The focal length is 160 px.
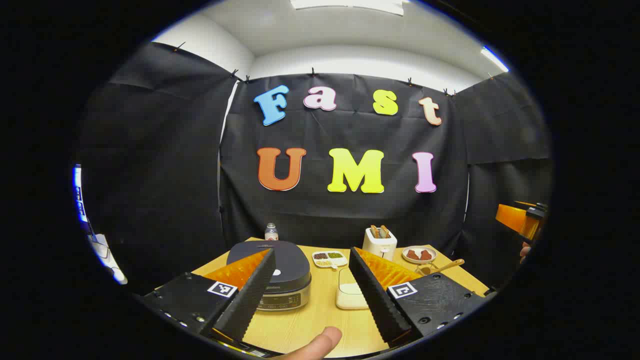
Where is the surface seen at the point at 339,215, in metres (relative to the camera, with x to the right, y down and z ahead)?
(0.113, 0.211, 0.863)

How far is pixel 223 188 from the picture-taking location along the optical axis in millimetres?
882

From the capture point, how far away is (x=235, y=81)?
2.780 feet

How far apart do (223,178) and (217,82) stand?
2.498 feet

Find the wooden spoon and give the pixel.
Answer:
(452,264)

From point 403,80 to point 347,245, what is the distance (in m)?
1.42

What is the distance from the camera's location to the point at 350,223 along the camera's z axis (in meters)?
0.86

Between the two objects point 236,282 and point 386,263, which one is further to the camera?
point 386,263

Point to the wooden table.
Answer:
(310, 320)

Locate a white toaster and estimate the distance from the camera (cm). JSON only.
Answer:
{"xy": [380, 243], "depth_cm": 52.9}

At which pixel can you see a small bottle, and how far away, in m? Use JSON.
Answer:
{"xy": [271, 231], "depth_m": 0.616}

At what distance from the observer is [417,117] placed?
0.81 m

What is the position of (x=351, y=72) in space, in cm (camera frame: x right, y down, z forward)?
(24.1, -92.4, 90.9)

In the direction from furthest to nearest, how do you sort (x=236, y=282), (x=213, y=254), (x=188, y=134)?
(x=213, y=254) > (x=188, y=134) > (x=236, y=282)

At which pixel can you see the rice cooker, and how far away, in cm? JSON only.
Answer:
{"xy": [278, 274], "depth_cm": 27.2}

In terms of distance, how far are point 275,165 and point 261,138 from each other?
8.65 inches

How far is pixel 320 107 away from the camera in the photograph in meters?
0.90

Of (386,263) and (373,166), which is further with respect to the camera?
(373,166)

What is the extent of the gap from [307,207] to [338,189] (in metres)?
0.21

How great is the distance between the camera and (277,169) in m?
0.89

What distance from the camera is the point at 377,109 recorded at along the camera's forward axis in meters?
0.86

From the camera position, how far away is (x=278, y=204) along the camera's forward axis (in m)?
0.88
